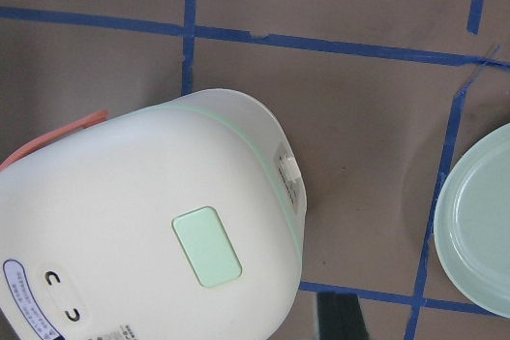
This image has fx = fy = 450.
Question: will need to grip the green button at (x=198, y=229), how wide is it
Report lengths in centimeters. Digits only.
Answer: 2.6

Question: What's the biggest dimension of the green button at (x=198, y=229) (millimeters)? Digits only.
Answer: 44

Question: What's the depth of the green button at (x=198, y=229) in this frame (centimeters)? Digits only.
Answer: 24.3

